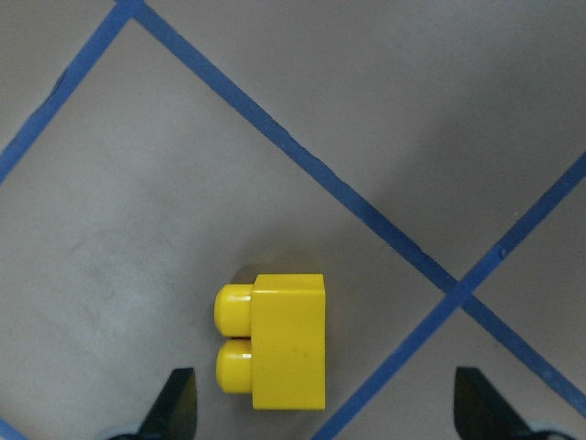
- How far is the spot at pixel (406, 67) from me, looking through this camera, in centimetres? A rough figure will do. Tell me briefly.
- 22 centimeters.
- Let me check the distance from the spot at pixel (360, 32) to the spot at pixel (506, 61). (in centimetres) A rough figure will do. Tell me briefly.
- Close to 8 centimeters.
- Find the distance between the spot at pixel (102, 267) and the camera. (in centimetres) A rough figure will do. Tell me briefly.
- 24 centimeters.
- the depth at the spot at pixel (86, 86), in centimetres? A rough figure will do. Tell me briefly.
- Estimated at 23 centimeters.
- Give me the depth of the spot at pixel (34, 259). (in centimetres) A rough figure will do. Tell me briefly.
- Roughly 24 centimeters.
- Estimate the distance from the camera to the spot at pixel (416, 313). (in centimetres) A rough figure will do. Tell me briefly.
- 24 centimeters, roughly.
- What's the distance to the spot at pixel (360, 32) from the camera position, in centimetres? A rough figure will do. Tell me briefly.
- 22 centimeters or so.
